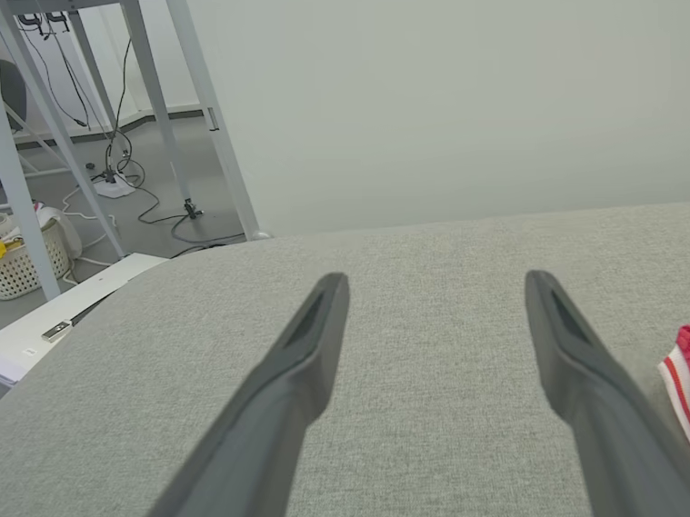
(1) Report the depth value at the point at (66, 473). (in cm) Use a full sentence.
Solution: Along the camera's viewing axis, the point at (66, 473) is 26.7 cm out.
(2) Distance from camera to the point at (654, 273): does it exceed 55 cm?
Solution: no
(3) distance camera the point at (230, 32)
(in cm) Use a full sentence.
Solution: The z-distance from the camera to the point at (230, 32) is 51.0 cm.
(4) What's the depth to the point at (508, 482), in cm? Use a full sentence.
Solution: Measured from the camera, the point at (508, 482) is 19.5 cm away.
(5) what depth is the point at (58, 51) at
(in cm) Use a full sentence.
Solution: In this image, the depth of the point at (58, 51) is roughly 230.7 cm.
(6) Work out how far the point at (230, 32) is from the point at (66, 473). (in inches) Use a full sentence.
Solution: Measured in 3D, the distance from the point at (230, 32) to the point at (66, 473) is 17.4 in.
